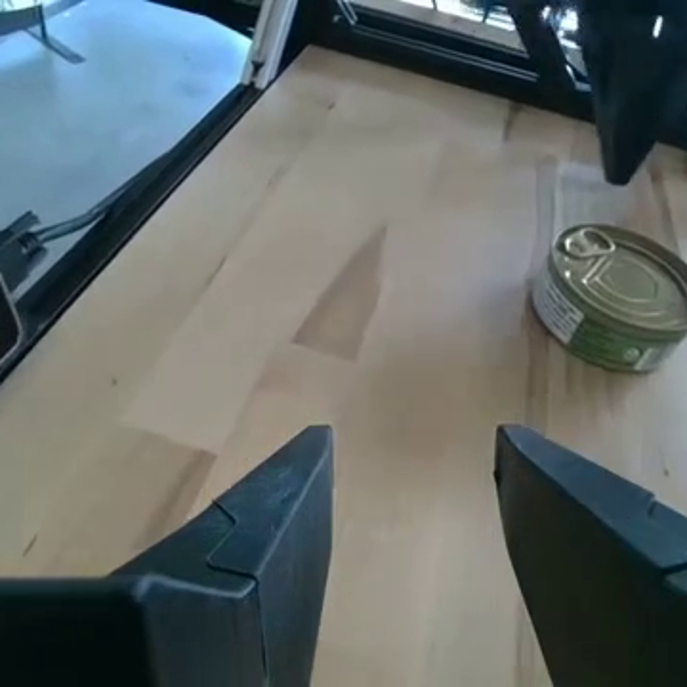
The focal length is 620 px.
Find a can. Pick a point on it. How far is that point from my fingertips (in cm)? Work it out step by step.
Where the fingertips would meet: at (426, 452), depth ≈ 10.9 cm
Can: at (617, 292), depth ≈ 30.8 cm
Forward = object depth - fingertip depth = 30.8 - 10.9 = 19.9 cm
Right of the fingertips ≈ 11.4 cm
Down from the fingertips ≈ -4.5 cm
Distance = sqrt(forward^2 + right^2 + down^2) = sqrt(19.9^2 + 11.4^2 + (-4.5)^2) = 23.4 cm
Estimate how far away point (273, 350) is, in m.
0.29
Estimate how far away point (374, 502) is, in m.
0.24
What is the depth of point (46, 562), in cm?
20.4
